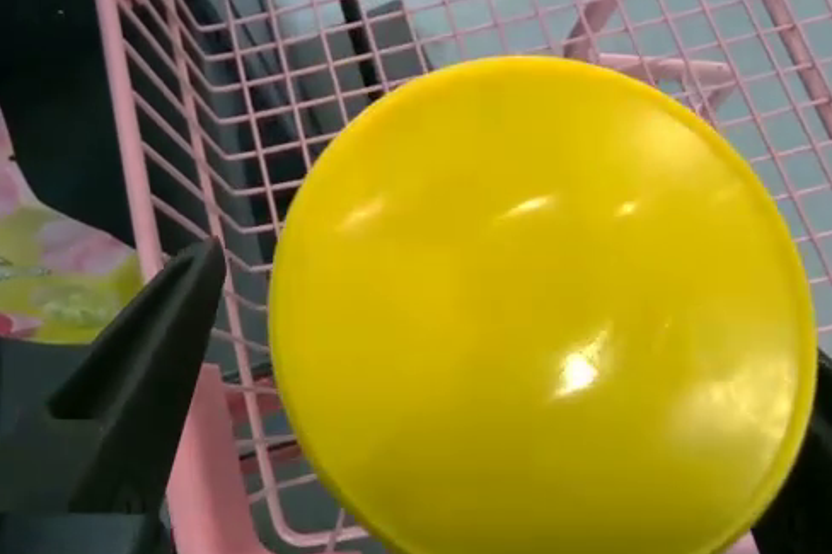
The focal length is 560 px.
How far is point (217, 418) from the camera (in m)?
0.17
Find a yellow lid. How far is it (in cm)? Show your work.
Position in the image: (544, 329)
Edge pixels: (271, 311), (810, 311)
Span in the image = 810 - 271 = 539 px
Real span ~ 6.5 cm
Depth = focal length * real span / span in the image = 560 * 6.5 / 539 = 6.8 cm
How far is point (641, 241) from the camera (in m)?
0.07
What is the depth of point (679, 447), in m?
0.06
